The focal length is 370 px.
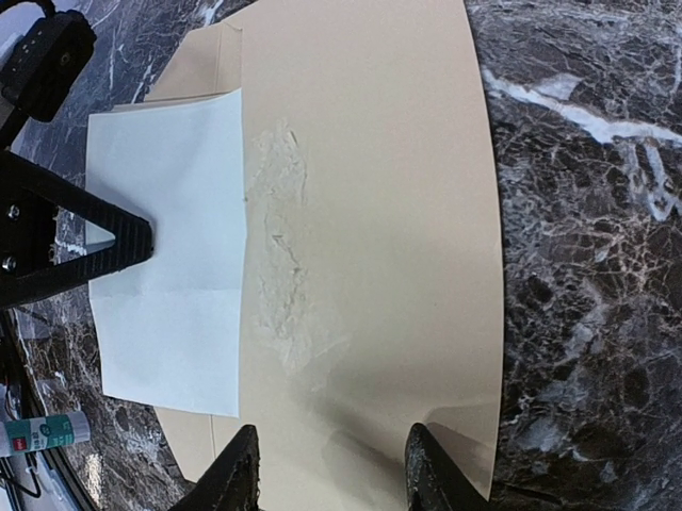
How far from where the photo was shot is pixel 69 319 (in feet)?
0.739

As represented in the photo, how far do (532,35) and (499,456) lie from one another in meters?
0.123

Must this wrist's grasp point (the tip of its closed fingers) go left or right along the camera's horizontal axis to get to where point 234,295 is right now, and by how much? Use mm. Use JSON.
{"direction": "left", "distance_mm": 35}

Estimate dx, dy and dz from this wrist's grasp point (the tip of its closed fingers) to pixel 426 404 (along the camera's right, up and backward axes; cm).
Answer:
(2.6, 1.1, -0.1)

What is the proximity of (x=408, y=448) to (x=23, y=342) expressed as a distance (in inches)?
17.40

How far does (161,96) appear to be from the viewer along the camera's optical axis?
0.173 meters

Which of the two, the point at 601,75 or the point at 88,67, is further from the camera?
the point at 88,67

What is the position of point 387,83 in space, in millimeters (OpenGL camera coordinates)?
(18, 55, -107)

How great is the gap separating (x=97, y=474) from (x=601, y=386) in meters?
0.307

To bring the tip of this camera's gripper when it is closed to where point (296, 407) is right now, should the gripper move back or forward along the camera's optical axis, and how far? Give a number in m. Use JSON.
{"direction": "forward", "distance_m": 0.021}

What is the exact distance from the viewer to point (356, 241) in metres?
0.108

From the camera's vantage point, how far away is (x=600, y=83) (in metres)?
0.075

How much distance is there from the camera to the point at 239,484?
7.2 cm

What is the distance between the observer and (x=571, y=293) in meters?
0.079

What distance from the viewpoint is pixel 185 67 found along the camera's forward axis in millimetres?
166

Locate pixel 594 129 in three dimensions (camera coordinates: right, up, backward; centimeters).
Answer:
(7.1, 3.4, -7.7)

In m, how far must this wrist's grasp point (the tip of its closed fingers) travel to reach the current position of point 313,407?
0.019

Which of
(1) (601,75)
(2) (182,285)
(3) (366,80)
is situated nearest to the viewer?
(1) (601,75)

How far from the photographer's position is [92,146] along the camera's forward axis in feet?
0.466

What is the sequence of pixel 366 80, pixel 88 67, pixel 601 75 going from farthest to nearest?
1. pixel 88 67
2. pixel 366 80
3. pixel 601 75

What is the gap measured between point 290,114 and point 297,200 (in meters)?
0.033

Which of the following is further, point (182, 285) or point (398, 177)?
point (182, 285)

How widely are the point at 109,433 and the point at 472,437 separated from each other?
21.9 centimetres

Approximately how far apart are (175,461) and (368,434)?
0.112 meters

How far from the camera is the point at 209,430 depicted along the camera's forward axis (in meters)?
0.137

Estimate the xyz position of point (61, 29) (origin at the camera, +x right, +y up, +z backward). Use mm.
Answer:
(-125, 105, -114)

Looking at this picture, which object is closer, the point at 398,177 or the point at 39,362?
the point at 398,177
